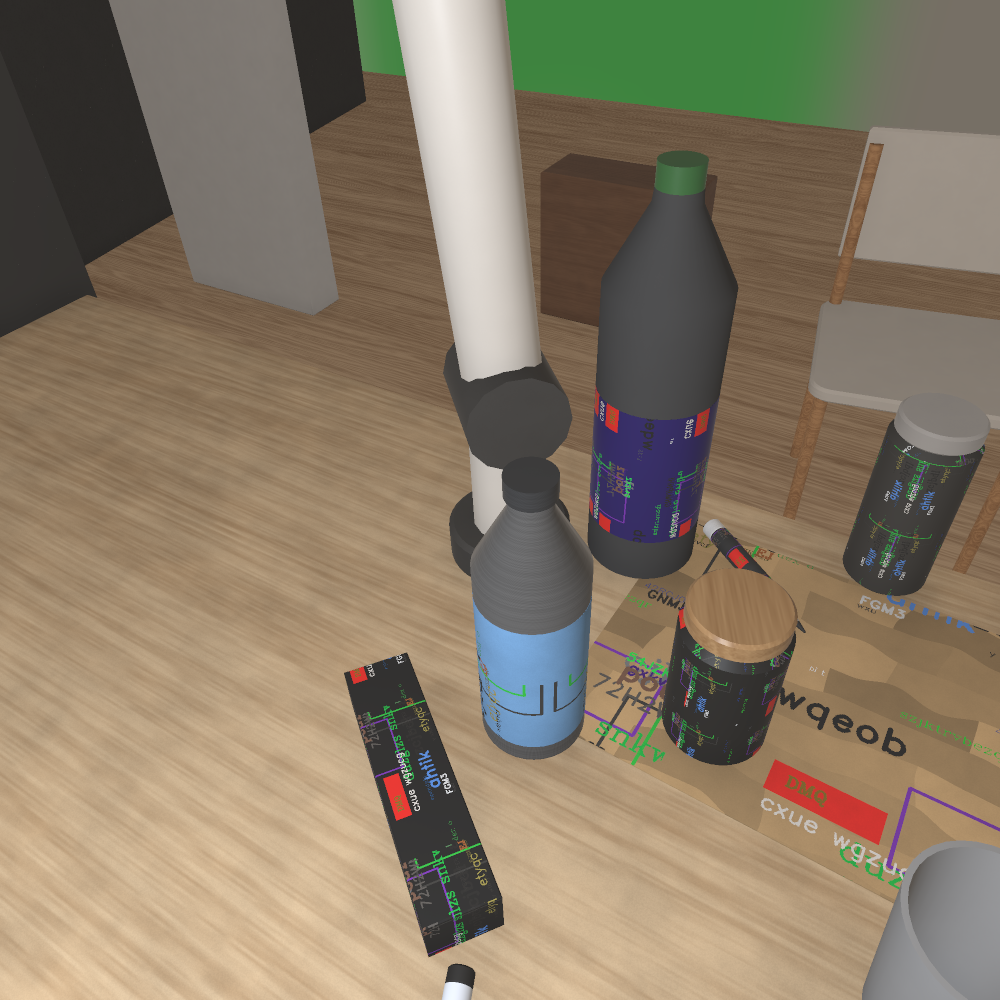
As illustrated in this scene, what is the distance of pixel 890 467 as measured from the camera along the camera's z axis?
0.56m

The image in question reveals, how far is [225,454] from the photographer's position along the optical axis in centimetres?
78.6

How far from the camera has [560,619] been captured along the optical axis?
0.44 meters

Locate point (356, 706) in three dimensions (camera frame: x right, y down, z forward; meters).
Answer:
(-0.092, 0.133, 0.515)

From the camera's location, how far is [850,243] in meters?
1.79

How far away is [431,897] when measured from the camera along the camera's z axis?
0.42m

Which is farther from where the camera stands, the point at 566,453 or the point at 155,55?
the point at 155,55

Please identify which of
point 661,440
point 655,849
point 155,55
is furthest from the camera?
point 155,55

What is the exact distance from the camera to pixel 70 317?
101.6cm

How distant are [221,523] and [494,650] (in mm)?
354

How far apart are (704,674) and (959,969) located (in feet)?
0.61

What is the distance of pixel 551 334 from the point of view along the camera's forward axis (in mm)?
2749

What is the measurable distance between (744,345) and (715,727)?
7.752 feet

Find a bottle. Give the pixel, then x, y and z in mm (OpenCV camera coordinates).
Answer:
(532, 616), at (17, 63, 430)

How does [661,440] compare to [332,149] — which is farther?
[332,149]

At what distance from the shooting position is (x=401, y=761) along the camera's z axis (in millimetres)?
484

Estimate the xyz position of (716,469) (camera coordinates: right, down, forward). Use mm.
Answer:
(586, -83, 2167)

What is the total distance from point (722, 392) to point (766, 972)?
2.17 meters
